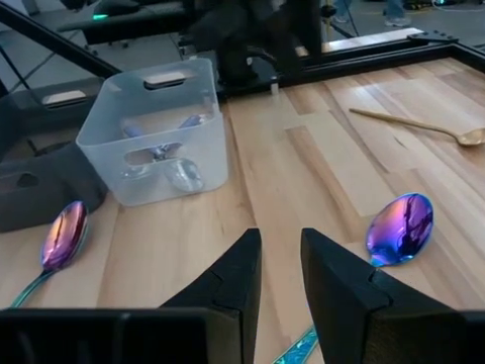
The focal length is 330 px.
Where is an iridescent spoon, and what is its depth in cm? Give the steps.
Location: (67, 236)
Endpoints: (41, 252), (68, 265)
Apparent span = sqrt((68 - 41)^2 + (265 - 252)^2) = 30 px
Physical span ≈ 2.7 cm
Depth = focal length * physical span / apparent span = 330 * 2.7 / 30 = 29.7 cm
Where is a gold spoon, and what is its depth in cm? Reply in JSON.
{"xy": [482, 135], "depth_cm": 35.5}
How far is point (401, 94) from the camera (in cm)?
47.7
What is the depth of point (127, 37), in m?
0.90
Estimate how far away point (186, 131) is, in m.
0.30
